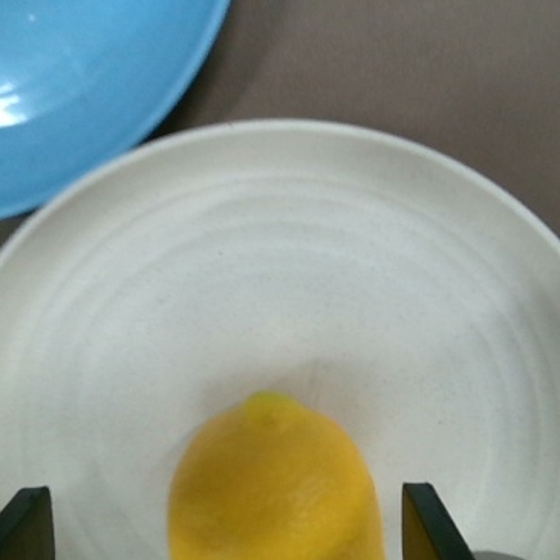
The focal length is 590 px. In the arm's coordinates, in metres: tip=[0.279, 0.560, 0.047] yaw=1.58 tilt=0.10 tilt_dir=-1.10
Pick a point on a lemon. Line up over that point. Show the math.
Lemon: at (279, 536)
Where the gripper would land: (228, 494)
Gap right in the picture ≈ 0.015 m
Gap up in the picture ≈ -0.001 m
Picture right, in the arm's axes = (cos(yaw), sin(yaw)) = (cos(1.58), sin(1.58)) = (-0.009, 1.000)
Picture up, in the arm's axes = (-sin(yaw), cos(yaw)) = (-1.000, -0.009)
Move = gap right × picture right + gap up × picture up = 0.015 × (-0.009, 1.000) + (-0.001) × (-1.000, -0.009) = (0.001, 0.015) m
Target = tip + move = (0.279, 0.560) + (0.001, 0.015) = (0.280, 0.575) m
Distance to move = √(0.001² + 0.015²) = 0.015 m
Already lined up (within 0.02 m)? 0.015 < 0.02, so yes
